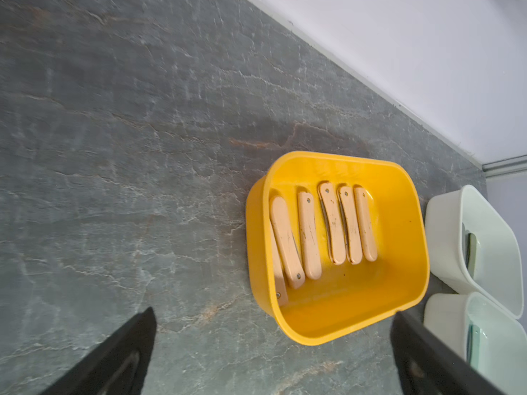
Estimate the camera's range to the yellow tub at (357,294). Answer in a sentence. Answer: I'd say 31.9 cm.
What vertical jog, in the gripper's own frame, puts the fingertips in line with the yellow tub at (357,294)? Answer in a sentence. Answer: Move 17.0 cm down.
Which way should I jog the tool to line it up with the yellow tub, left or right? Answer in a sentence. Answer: It's right for the yellow tub.
